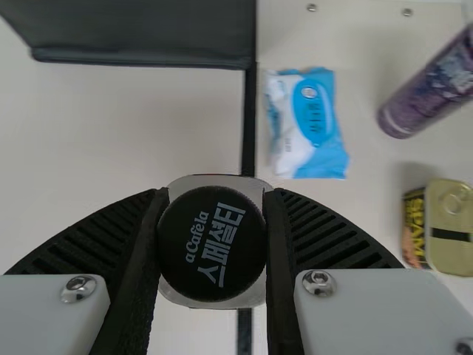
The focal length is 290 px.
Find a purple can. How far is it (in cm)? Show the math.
Position in the image: (439, 89)
Opposite edges: (421, 70), (456, 107)
Apparent span = √((456 - 421)² + (107 - 70)²) = 51 px
Actual span ≈ 5.1 cm
Depth = focal length × actual span / apparent span = 290 × 5.1 / 51 = 29.0 cm
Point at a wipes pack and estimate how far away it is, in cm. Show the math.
Position in the image: (307, 149)
Opposite edges: (301, 72), (311, 176)
Apparent span = √((311 - 301)² + (176 - 72)²) = 104 px
Actual span ≈ 12.3 cm
Depth = focal length × actual span / apparent span = 290 × 12.3 / 104 = 34.3 cm
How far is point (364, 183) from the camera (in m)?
0.361
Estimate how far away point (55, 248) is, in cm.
8.0
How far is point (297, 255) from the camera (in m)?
0.080
